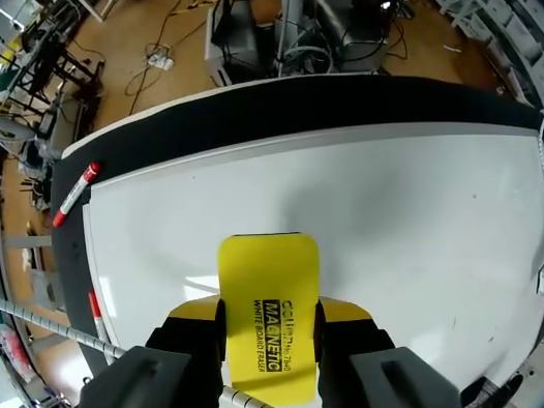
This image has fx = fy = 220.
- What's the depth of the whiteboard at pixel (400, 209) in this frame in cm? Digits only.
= 18.6
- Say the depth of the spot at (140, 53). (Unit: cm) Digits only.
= 114.3
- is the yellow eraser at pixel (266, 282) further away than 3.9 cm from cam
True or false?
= True
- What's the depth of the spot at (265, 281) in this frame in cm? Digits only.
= 9.2
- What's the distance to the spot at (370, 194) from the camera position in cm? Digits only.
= 19.0
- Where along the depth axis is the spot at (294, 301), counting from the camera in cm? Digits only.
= 9.1
